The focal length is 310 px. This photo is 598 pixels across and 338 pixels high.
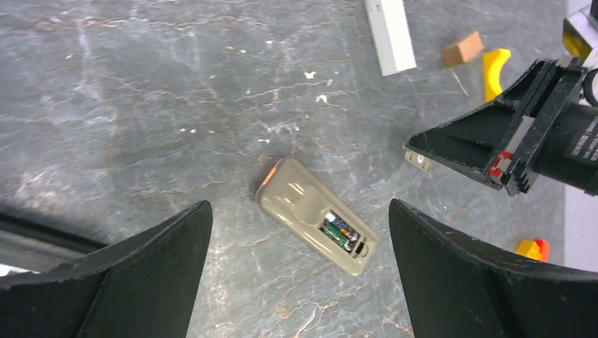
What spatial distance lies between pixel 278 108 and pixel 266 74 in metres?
0.029

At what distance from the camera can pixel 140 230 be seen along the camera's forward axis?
209mm

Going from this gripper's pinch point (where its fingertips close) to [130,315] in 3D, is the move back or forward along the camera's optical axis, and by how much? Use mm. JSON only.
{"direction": "back", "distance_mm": 71}

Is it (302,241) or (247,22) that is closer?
(247,22)

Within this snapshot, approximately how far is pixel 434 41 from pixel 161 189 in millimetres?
352

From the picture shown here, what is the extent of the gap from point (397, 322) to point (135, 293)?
0.334m

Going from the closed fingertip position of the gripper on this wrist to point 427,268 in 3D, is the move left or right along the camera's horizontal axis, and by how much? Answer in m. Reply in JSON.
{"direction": "right", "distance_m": 0.045}

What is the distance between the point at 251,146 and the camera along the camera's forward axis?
0.823 ft

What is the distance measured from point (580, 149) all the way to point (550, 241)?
18.64 inches

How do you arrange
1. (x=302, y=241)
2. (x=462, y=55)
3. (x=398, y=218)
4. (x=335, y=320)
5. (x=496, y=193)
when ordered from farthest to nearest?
(x=496, y=193) → (x=462, y=55) → (x=335, y=320) → (x=302, y=241) → (x=398, y=218)

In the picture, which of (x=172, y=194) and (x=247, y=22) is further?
(x=247, y=22)

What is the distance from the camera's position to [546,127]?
0.674 ft

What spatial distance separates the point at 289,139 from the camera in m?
0.269

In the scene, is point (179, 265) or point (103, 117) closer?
point (179, 265)

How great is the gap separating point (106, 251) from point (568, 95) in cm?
27.1

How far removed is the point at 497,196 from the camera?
45.7cm

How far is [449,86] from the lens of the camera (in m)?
0.392

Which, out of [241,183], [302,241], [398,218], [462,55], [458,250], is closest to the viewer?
[458,250]

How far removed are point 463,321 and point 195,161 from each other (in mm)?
197

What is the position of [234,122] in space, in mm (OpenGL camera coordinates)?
(-55, 38, -243)

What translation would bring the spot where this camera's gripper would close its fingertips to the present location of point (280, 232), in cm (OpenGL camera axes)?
(-1.9, -3.6, -11.6)

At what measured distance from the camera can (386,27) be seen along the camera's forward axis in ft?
0.987

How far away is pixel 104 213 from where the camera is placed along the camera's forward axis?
0.649 feet

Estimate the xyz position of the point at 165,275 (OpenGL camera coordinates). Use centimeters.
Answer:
(-4.5, -3.4, -9.8)

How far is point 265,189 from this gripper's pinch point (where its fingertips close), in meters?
0.095

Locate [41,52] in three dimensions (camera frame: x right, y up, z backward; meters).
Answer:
(-0.157, 0.070, -0.181)

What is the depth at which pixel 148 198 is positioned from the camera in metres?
0.211
